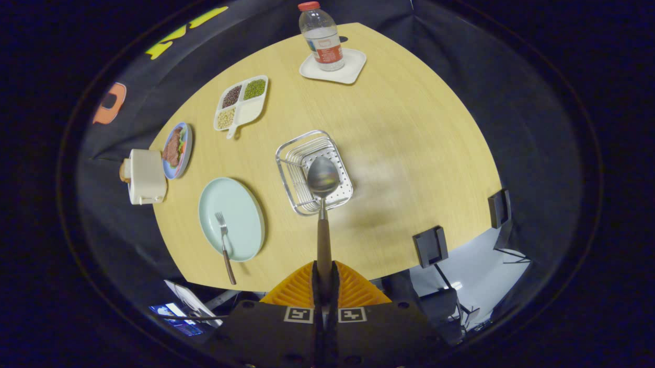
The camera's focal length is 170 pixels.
Query: How far away does point (191, 147) sit from the point where this was shot (centimeters)? Use a full sentence.
Result: Point (191, 147) sits 36.3 cm from the camera.
Query: Checking: how far is point (457, 180) from my camera right now (centimeters)? Use a full sentence.
Result: From where the picture was taken, point (457, 180) is about 24.3 cm away.
Query: Please identify which of point (275, 74) and point (327, 67) is nearest the camera. Use a full sentence.
Result: Looking at point (275, 74) and point (327, 67), the camera sits closer to point (327, 67).
Query: Tell me the distance from the camera to point (273, 74). In centimeters, please. Use a full sentence.
Result: The distance from the camera to point (273, 74) comes out to 32.5 cm.
Query: Tell me the distance from the viewpoint to point (287, 268). In centimeters, please. Use a full sentence.
Result: The depth of point (287, 268) is 29.3 cm.
